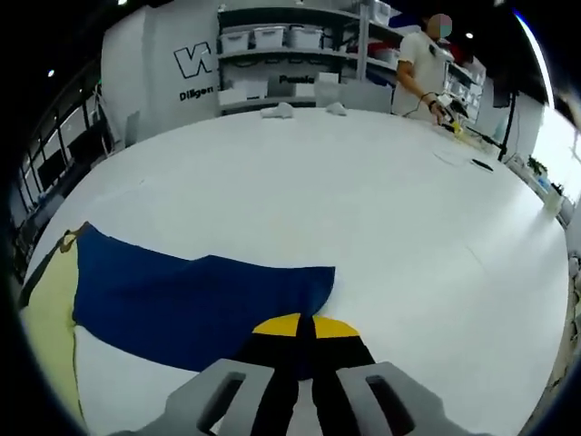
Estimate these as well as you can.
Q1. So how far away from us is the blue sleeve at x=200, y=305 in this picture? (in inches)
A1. The z-distance from the camera to the blue sleeve at x=200, y=305 is 4.8 in.

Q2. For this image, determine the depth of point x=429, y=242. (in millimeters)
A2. From where the picture was taken, point x=429, y=242 is about 179 mm away.

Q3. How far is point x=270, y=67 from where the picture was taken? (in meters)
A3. Measured from the camera, point x=270, y=67 is 1.731 m away.

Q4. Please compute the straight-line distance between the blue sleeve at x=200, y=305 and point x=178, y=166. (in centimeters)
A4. The distance from the blue sleeve at x=200, y=305 to point x=178, y=166 is 32.4 cm.

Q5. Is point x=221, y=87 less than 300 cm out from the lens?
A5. Yes.

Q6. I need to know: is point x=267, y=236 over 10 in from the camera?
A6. No.

